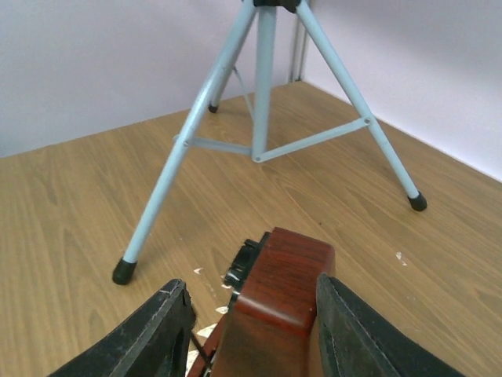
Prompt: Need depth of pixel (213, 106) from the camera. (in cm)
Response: 58.3 cm

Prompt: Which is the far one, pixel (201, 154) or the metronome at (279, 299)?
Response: pixel (201, 154)

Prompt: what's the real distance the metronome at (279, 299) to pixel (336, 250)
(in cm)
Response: 27.7 cm

